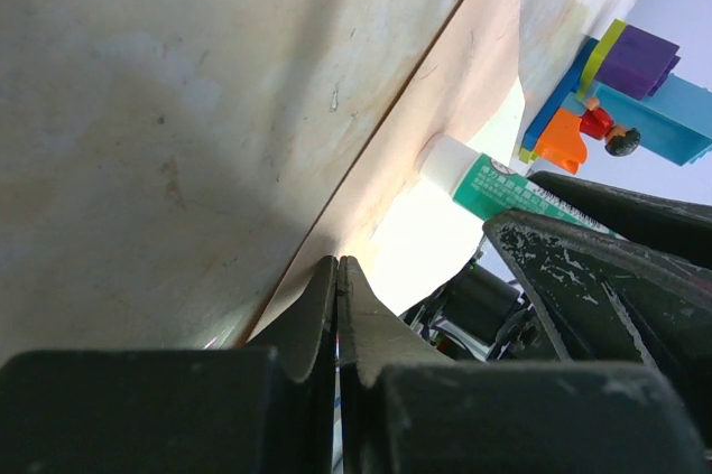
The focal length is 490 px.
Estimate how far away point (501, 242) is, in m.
0.15
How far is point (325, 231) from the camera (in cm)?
13.4
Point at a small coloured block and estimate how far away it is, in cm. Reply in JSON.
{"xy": [638, 62], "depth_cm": 34.5}
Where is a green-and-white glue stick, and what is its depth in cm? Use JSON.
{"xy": [479, 182], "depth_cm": 15.6}
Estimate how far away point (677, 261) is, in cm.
12.6
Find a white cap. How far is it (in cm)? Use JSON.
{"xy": [446, 157], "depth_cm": 16.2}
